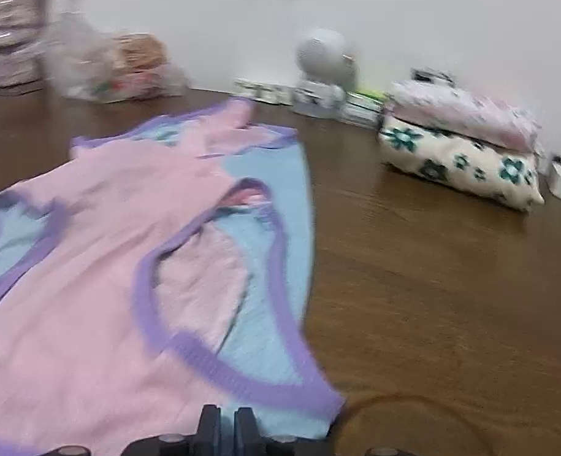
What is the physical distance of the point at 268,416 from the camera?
16.6 cm

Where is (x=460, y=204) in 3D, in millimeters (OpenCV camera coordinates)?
(171, -27, 413)

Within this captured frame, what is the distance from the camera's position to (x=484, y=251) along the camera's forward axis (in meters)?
0.33

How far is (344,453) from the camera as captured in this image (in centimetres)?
15.8

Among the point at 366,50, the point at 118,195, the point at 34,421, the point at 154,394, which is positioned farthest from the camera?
the point at 366,50

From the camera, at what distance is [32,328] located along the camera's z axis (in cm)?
19.5

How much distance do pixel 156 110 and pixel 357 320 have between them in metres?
0.48

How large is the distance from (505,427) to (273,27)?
0.68 meters

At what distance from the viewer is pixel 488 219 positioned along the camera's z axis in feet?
1.29

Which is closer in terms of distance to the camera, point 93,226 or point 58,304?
point 58,304

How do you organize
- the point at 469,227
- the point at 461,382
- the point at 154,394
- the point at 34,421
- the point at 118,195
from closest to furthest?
the point at 34,421, the point at 154,394, the point at 461,382, the point at 118,195, the point at 469,227

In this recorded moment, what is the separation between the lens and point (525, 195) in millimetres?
408

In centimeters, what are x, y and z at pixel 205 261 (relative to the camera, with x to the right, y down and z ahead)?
(-4.4, 1.9, 26.5)

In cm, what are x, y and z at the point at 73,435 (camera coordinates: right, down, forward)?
(-7.2, 7.0, 13.5)

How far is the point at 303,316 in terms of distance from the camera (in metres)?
0.23

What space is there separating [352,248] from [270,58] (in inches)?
20.38

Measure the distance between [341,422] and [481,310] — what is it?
0.441ft

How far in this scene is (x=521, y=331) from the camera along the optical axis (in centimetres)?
24.6

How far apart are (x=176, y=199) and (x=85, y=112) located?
36.1 cm

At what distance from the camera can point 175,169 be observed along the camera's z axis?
0.37 meters

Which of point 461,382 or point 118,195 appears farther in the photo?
point 118,195

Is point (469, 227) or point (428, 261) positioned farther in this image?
point (469, 227)

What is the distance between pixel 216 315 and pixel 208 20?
0.66 metres
